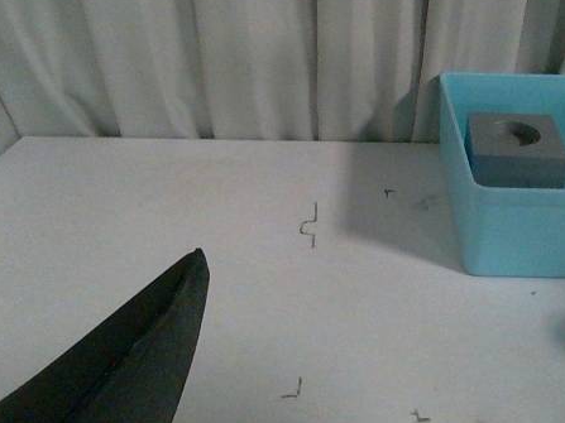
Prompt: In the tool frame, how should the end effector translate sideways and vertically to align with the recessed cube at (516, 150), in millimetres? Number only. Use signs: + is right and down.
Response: (144, 172)

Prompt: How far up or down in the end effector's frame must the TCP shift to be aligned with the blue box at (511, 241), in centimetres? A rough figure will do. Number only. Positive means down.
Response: 21

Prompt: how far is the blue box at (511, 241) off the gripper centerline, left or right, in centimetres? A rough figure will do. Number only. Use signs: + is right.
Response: 12

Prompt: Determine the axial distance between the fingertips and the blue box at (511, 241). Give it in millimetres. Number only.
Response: 257

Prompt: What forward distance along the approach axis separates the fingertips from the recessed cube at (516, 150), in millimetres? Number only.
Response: 341

